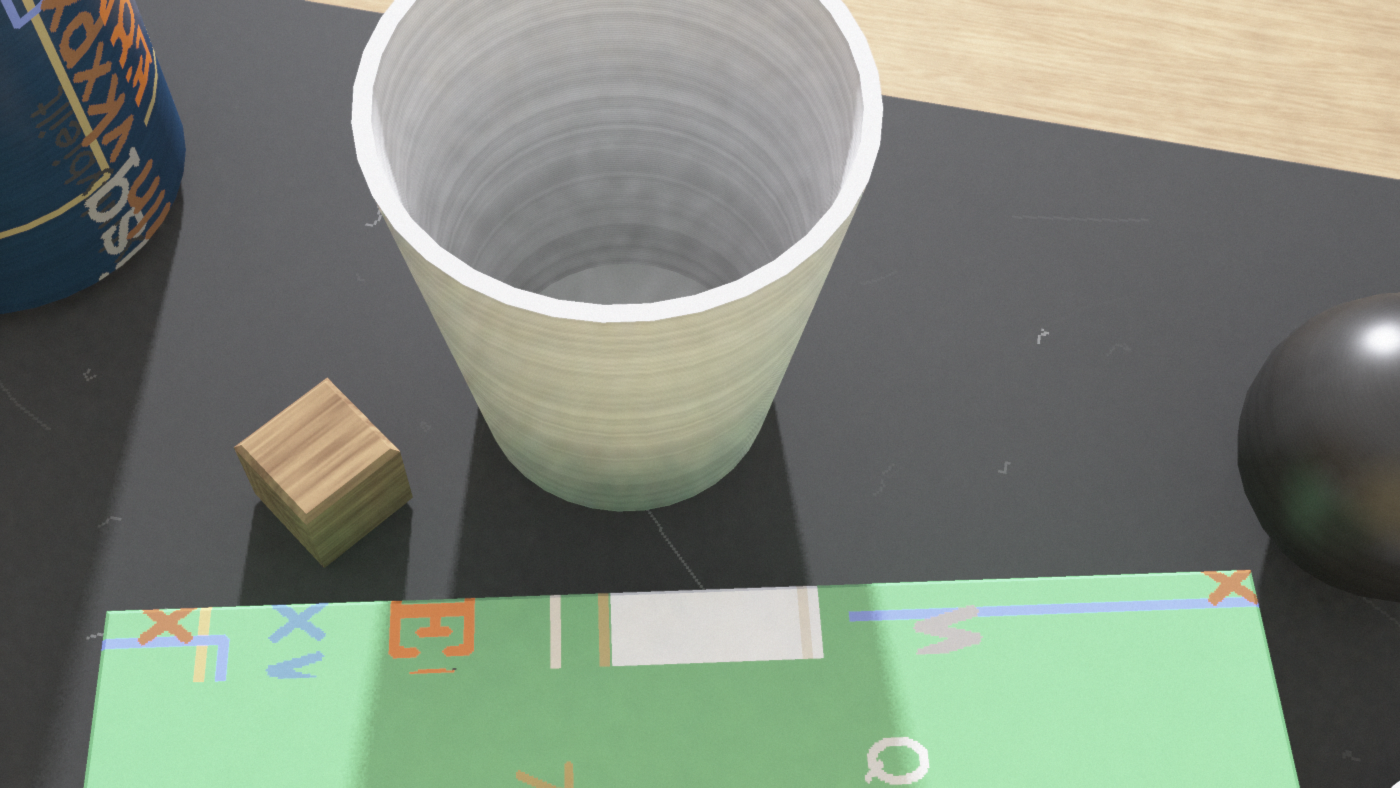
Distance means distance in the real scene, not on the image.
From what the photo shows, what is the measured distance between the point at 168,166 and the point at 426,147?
8.7 centimetres

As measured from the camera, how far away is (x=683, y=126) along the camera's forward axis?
324mm

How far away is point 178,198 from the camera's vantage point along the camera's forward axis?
0.368m

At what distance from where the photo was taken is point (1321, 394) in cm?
29.6

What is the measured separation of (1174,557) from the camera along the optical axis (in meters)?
0.332

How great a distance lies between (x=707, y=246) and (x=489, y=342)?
0.284 ft

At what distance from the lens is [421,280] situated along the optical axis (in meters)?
0.270

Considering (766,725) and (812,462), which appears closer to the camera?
(766,725)

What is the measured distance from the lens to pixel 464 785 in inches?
10.63

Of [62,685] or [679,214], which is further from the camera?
[679,214]

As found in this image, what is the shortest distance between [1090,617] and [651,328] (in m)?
0.094

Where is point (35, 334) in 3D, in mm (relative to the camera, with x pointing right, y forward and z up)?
(-137, 350, 12)

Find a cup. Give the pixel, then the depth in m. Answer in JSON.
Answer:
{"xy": [618, 212], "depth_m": 0.345}

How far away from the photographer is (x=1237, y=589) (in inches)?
11.42

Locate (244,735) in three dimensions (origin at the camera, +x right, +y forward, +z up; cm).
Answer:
(-7.3, 27.3, -5.5)

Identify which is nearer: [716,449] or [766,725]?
[766,725]

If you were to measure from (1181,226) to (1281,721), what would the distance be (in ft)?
0.424

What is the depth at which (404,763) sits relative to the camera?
0.272 m
